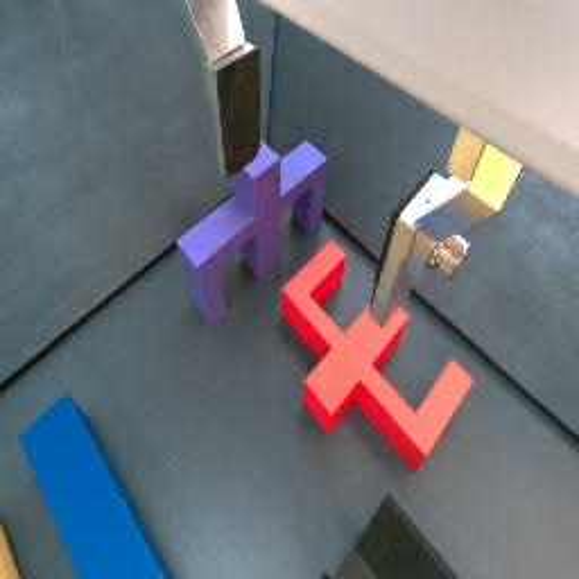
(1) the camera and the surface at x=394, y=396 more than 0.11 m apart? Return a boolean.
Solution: true
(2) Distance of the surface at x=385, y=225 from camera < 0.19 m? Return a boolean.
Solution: false
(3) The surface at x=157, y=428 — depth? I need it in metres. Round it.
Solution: 0.30 m
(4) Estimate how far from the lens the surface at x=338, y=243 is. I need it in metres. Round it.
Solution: 0.39 m
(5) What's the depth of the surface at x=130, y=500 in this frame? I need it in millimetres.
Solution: 256 mm
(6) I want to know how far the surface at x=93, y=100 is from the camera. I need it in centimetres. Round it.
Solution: 33 cm
